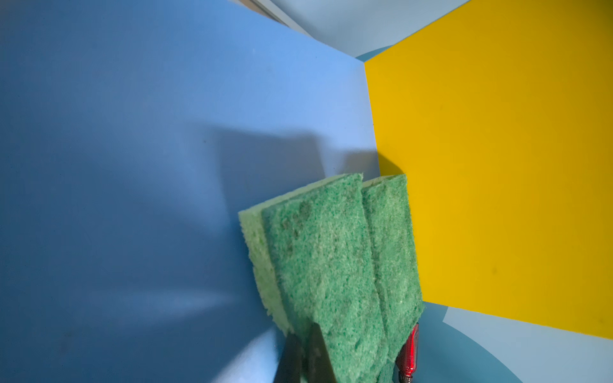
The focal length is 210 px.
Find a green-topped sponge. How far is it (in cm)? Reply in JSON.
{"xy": [384, 192], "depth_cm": 14.8}
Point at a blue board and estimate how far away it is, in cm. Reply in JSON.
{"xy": [175, 110], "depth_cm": 7.6}
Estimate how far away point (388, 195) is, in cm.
15.2
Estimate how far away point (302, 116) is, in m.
0.125
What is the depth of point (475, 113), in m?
0.141
